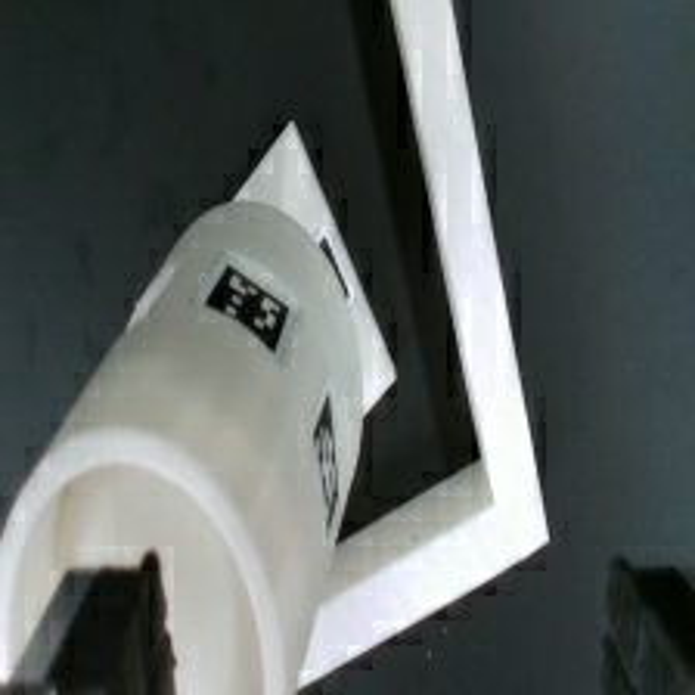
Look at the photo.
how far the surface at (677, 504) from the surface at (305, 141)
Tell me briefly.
I get 21.4 cm.
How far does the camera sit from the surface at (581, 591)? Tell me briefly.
I'd estimate 26.0 cm.
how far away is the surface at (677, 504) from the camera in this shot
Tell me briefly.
It's 25.1 cm away.
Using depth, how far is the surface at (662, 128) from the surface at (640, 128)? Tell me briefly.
About 1.0 cm.
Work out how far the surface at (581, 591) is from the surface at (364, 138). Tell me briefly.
17.5 cm
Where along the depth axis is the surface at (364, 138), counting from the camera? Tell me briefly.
The depth is 23.2 cm.
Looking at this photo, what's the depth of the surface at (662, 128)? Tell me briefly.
The depth is 22.6 cm.
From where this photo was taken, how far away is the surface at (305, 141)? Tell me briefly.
Roughly 23.3 cm.
